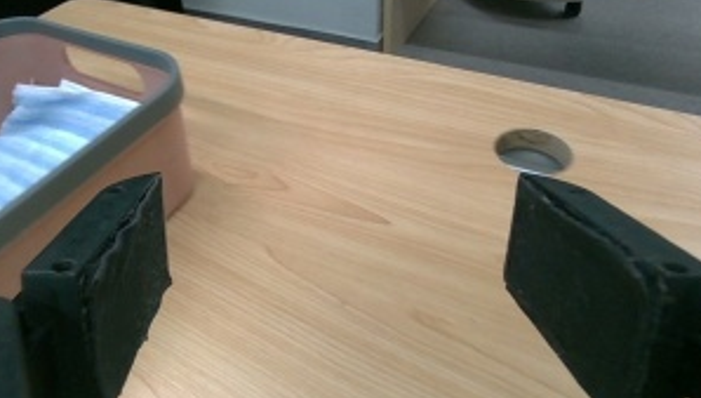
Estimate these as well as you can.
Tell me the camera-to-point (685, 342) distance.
Point (685, 342) appears at a camera distance of 2.8 inches.
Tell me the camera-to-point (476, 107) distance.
Point (476, 107) appears at a camera distance of 15.7 inches.
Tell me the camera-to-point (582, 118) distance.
Point (582, 118) appears at a camera distance of 15.2 inches.
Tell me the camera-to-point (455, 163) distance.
Point (455, 163) appears at a camera distance of 13.9 inches.
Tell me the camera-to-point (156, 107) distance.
Point (156, 107) appears at a camera distance of 10.3 inches.
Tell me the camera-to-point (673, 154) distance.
Point (673, 154) appears at a camera distance of 14.0 inches.
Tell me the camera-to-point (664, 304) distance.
From where the picture was taken, point (664, 304) is about 2.7 inches away.
